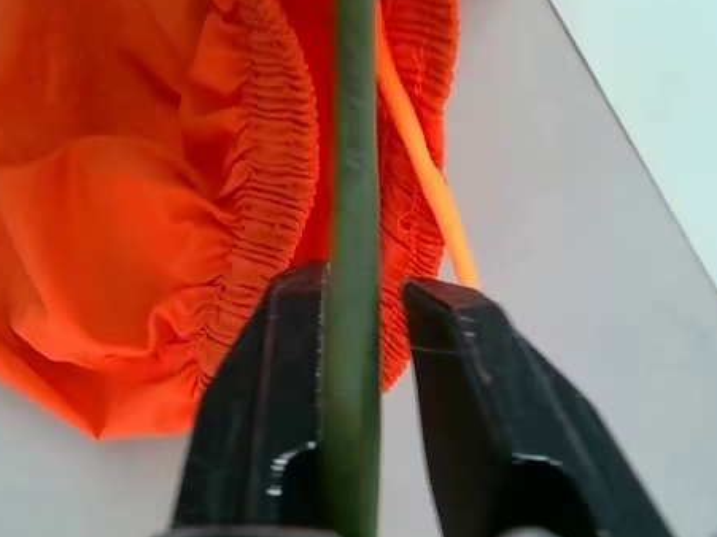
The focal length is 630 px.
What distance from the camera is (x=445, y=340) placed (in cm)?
7.6

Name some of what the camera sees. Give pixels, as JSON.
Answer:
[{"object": "wire hanger", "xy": [356, 107]}]

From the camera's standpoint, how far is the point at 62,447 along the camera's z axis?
7.72 inches

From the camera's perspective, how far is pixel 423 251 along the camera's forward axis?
0.12m

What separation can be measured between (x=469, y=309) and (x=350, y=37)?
0.138 feet

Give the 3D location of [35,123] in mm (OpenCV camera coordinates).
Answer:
(-94, -42, 175)

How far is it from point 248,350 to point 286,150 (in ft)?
0.18

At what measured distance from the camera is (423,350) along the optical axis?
3.29 inches

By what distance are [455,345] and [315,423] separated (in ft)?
0.06

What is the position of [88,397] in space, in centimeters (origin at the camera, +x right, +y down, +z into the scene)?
(-7.9, 3.8, 17.9)

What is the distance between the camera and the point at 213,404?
65 millimetres

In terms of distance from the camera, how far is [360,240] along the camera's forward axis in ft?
0.28

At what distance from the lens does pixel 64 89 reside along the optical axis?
178mm

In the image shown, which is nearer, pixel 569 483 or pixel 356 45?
pixel 569 483

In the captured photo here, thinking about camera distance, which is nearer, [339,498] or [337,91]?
[339,498]

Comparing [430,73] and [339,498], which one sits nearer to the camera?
[339,498]

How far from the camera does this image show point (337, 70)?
0.09 m

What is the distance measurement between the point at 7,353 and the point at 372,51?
0.494 feet
